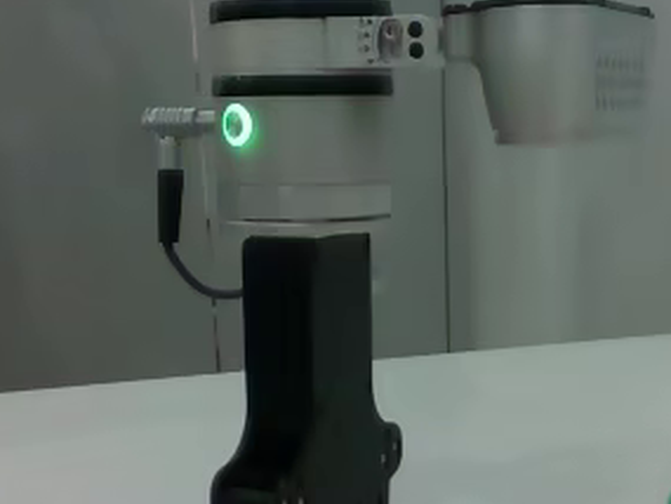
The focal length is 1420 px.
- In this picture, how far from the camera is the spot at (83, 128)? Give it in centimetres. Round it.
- About 173 cm.
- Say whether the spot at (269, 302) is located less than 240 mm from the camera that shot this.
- No.
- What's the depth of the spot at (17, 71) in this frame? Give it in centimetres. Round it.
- It's about 171 cm away.
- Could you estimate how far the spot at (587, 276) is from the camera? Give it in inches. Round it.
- Maybe 53 in.
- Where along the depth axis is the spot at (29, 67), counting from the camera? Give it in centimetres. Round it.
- Approximately 171 cm.
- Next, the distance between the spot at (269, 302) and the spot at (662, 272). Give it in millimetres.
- The distance is about 815 mm.
